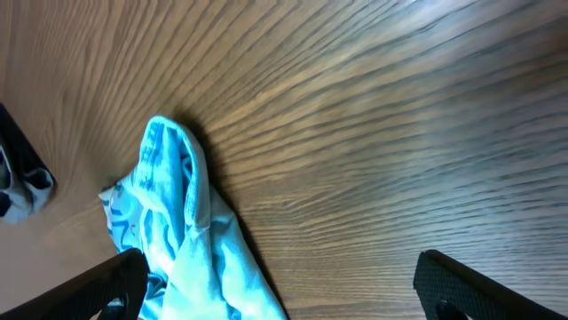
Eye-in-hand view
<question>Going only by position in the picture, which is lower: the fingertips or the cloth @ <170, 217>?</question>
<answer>the fingertips</answer>
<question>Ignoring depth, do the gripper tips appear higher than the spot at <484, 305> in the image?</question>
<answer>yes</answer>
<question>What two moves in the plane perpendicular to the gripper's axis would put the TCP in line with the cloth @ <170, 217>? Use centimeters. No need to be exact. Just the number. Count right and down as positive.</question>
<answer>-8, 6</answer>
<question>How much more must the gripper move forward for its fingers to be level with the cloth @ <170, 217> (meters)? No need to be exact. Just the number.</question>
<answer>0.11</answer>
